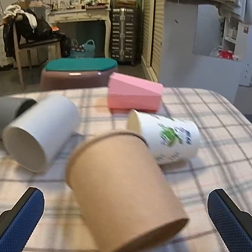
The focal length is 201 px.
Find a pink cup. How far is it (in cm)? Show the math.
Position in the image: (133, 95)
Opposite edges: (107, 90), (161, 98)
Apparent size = sqrt((161 - 107)^2 + (98 - 90)^2) = 55 px
Actual size ≈ 9.6 cm
Distance = focal length * actual size / apparent size = 201 * 9.6 / 55 = 35.1 cm
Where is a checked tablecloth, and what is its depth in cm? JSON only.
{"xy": [230, 157], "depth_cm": 27.1}
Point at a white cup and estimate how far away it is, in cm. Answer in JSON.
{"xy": [42, 135], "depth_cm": 21.5}
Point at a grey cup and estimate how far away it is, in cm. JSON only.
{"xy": [0, 114], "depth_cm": 25.3}
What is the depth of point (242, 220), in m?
0.07
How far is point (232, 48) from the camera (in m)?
1.24
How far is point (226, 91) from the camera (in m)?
1.31
